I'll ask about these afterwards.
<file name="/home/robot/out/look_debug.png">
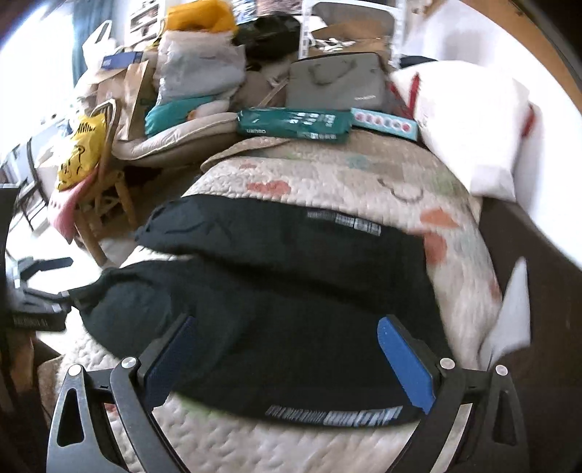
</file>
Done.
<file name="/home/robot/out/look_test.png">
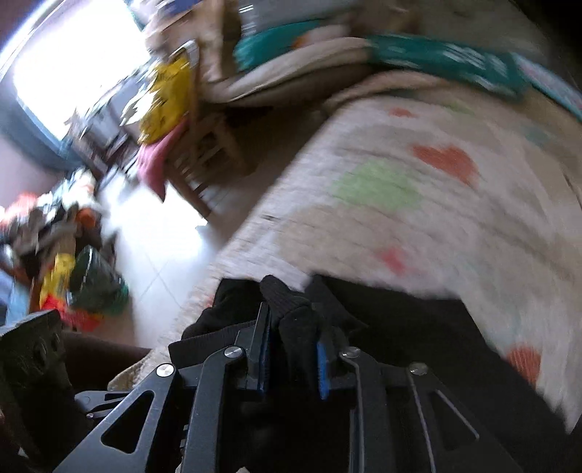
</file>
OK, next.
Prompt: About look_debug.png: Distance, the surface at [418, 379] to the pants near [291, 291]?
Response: approx. 0.212 meters

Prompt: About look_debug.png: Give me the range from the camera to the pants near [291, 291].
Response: approx. 0.272 meters

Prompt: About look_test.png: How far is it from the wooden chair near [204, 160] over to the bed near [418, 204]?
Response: approx. 0.758 meters

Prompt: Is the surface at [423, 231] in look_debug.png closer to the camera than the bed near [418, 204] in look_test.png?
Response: no

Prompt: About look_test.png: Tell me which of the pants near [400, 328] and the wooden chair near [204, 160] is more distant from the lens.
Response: the wooden chair

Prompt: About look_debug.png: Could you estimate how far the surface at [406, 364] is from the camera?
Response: approx. 0.077 meters

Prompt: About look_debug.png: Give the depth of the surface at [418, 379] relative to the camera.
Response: approx. 0.065 meters

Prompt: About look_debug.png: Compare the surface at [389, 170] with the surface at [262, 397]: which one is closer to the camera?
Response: the surface at [262, 397]

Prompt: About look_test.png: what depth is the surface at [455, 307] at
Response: approx. 0.139 meters

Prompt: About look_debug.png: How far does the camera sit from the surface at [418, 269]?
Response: approx. 0.280 meters

